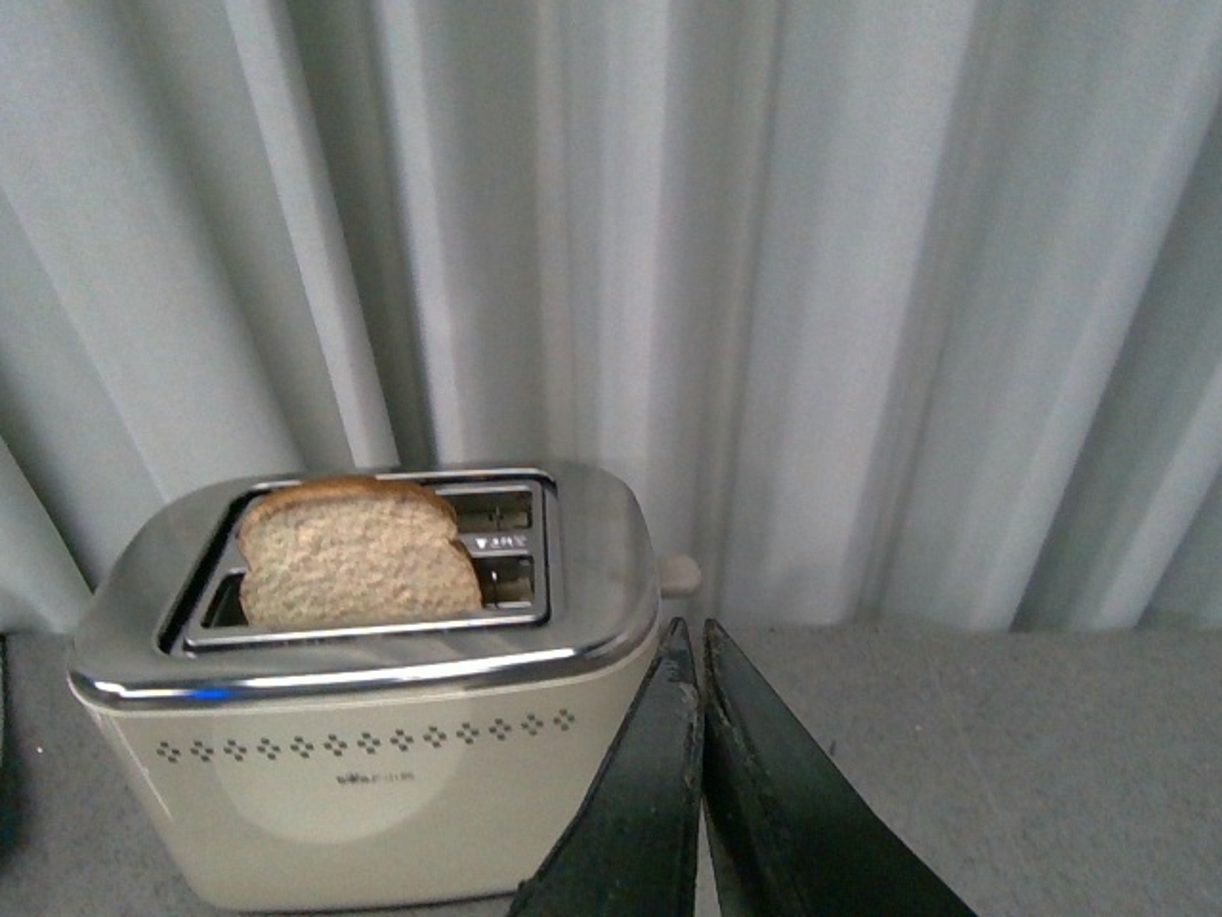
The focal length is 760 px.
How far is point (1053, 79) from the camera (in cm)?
40.7
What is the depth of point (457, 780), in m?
0.327
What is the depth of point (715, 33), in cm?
38.7
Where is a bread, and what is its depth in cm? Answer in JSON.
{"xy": [346, 553], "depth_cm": 32.7}
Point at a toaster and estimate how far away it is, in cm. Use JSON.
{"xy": [396, 763], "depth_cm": 31.6}
